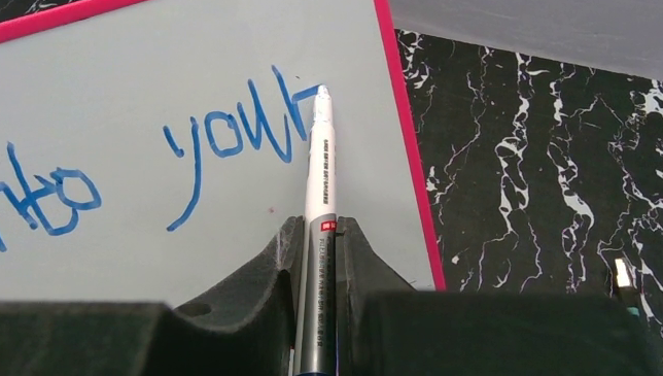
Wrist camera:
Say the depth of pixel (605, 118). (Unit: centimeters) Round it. approx. 42 centimeters
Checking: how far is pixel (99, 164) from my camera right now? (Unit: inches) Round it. approx. 7 inches
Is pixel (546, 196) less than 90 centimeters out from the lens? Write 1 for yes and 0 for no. 1
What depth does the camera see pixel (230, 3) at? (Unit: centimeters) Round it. approx. 16 centimeters
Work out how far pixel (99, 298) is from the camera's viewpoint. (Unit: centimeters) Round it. approx. 20 centimeters
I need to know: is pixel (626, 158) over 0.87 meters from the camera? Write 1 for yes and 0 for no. 0
